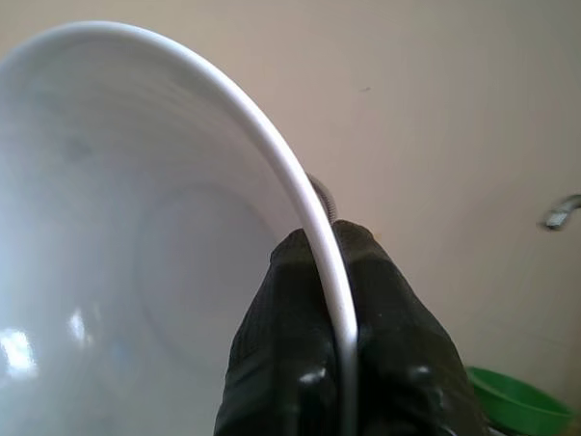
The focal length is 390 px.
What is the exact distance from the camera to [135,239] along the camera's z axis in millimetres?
130

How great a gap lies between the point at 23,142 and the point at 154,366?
82mm

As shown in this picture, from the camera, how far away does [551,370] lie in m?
0.749

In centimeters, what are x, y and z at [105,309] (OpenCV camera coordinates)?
(-6.5, 3.2, 13.6)

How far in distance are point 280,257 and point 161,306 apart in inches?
2.90

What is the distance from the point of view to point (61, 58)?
0.310ft

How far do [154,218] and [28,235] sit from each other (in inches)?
1.89

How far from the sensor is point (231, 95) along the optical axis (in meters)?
0.067

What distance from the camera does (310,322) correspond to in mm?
60

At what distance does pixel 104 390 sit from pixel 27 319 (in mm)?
36

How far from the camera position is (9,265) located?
0.132 metres

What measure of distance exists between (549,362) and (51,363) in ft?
2.866

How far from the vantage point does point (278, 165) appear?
64mm

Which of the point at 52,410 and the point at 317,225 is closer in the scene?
the point at 317,225

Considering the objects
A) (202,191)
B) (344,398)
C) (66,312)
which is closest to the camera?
(344,398)

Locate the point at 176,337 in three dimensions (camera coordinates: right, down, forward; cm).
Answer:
(-3.7, 3.9, 12.8)

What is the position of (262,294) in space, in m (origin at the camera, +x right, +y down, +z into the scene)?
(-0.005, 0.013, 0.067)

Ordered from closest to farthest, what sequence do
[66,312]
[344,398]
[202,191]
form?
[344,398], [202,191], [66,312]

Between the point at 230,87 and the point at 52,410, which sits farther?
the point at 52,410

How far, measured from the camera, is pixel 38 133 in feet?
0.387

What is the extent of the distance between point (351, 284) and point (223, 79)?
0.042 meters

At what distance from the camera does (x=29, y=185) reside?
128 millimetres
